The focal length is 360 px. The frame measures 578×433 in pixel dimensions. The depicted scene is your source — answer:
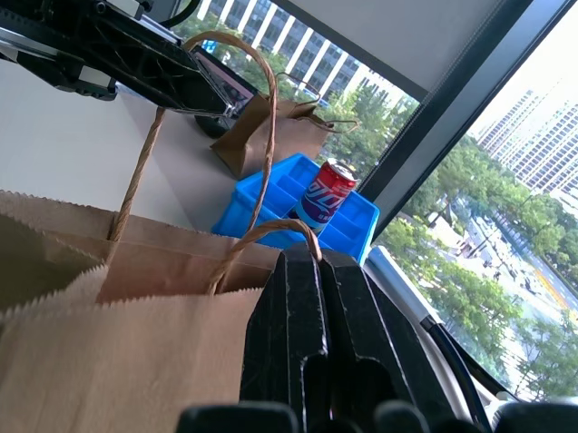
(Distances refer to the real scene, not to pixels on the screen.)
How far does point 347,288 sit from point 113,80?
16.3 centimetres

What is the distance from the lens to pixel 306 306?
6.6 centimetres

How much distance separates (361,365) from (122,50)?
0.507 ft

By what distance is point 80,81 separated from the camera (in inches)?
6.46

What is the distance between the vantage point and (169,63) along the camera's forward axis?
0.520 ft

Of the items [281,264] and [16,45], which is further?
[16,45]

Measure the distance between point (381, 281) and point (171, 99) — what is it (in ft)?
1.500

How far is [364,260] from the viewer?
0.515m

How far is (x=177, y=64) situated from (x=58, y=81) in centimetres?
5.6

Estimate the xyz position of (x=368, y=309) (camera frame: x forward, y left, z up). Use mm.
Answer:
(67, -15, -17)

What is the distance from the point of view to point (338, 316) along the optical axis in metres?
0.066

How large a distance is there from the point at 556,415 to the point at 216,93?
165 mm

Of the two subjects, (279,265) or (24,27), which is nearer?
(279,265)

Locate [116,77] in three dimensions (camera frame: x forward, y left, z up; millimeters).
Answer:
(157, 76, 61)

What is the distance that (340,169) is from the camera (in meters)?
0.484

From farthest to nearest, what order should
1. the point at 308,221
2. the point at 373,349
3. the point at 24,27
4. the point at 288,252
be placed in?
1. the point at 308,221
2. the point at 24,27
3. the point at 288,252
4. the point at 373,349

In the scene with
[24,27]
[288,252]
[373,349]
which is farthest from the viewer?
[24,27]

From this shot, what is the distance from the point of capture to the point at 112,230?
15.5 cm

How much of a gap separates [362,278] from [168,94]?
133 millimetres

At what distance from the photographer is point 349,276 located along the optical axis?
0.076 meters

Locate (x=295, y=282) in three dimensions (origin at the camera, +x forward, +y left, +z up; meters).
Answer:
(0.072, -0.001, -0.013)

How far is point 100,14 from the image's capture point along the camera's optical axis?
14.3 cm

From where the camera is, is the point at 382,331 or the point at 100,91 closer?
the point at 382,331
